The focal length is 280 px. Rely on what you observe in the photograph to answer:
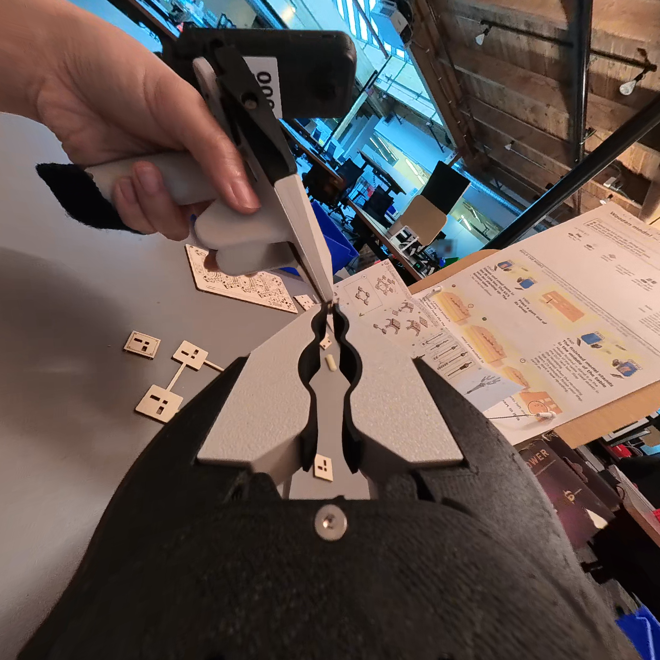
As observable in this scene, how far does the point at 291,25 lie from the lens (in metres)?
4.859

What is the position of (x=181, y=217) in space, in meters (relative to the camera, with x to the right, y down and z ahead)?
(-0.091, -0.069, 0.169)

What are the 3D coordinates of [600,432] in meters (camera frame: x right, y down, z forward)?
(0.337, 0.129, 0.346)

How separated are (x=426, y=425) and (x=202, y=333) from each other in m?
0.274

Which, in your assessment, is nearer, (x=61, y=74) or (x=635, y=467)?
(x=61, y=74)

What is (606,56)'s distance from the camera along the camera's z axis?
3001 millimetres

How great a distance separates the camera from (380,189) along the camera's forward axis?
4.489 m

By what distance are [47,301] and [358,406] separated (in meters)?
0.264

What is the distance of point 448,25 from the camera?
4.407 metres

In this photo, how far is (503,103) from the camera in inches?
192.70

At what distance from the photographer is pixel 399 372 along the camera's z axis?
0.089 metres

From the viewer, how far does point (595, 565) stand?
145.6cm

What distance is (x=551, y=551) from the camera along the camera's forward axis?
0.050 metres

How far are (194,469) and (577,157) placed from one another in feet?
19.320

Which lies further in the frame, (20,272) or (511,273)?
(511,273)

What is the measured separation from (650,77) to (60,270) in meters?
5.066

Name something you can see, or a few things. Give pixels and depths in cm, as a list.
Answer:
- strip (176, 377): 23.5 cm

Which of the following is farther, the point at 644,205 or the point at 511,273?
the point at 644,205
